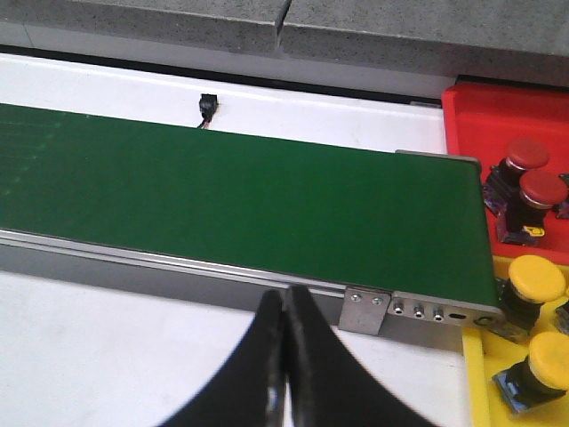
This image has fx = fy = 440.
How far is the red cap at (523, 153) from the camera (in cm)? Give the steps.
Real size: about 3.6 cm
Edges: (507, 153), (548, 153)
Apparent size = 548 - 507 = 41 px
Distance from the camera = focal length * real size / apparent size = 440 * 3.6 / 41 = 38.6 cm
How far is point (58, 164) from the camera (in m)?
0.401
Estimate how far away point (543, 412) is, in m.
0.327
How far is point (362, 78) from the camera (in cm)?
56.4
